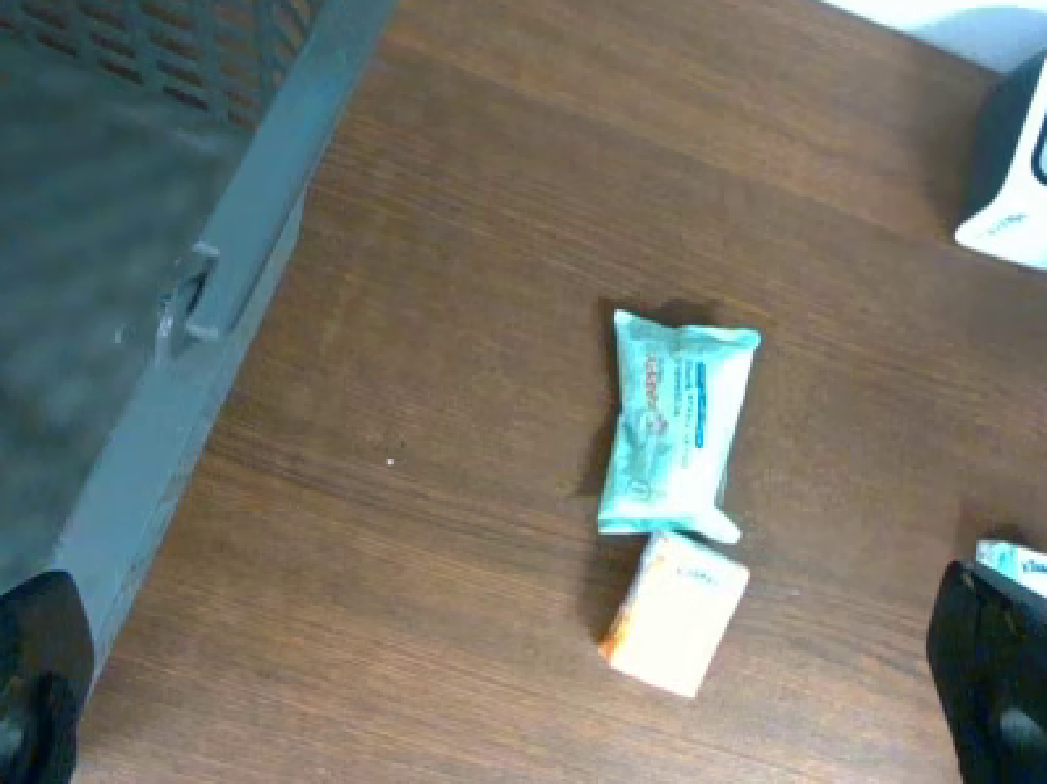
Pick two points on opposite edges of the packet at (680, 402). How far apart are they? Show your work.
Actual size ≈ 11.6 cm
Edge pixels: (671, 528), (687, 327)
Size in pixels = √((687 - 671)² + (528 - 327)²) = 202 px
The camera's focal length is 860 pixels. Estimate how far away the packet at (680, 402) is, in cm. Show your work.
Depth = focal length × actual size / size in pixels = 860 × 11.6 / 202 = 49.4 cm
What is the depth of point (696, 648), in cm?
45.3
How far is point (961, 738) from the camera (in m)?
0.090
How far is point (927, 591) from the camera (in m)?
0.515
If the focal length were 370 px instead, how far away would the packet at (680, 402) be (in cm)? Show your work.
Depth = focal length × actual size / size in pixels = 370 × 11.6 / 202 = 21.2 cm
